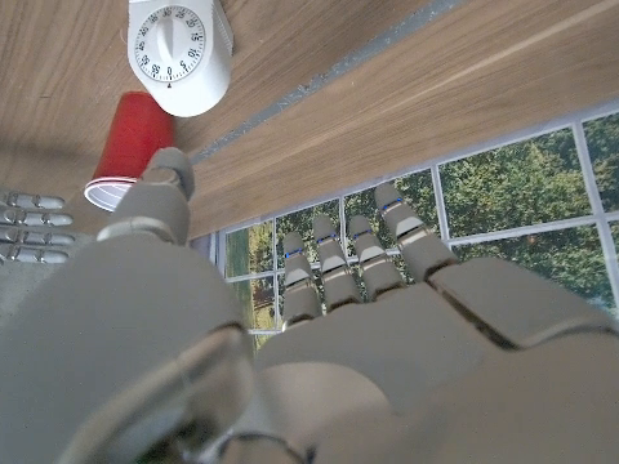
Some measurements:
please estimate depth for point 522,239
In inches, please. Roughly is fine.
=> 17 inches
Distance of point 270,165 relative to point 405,39? In inches, please. Roughly is fine.
=> 12 inches
Roughly how far is point 50,23 from point 529,263 in the actual scene? In inches, please. Roughly is fine.
=> 25 inches
Quick one: point 312,161 or point 50,23, which is farther out from the camera?
=> point 312,161
Order point 405,39 and point 529,263 by distance to the camera: which is closest?
=> point 405,39
From this vantage point, how far off is point 58,138? In inches, please. Roughly is fine.
=> 18 inches
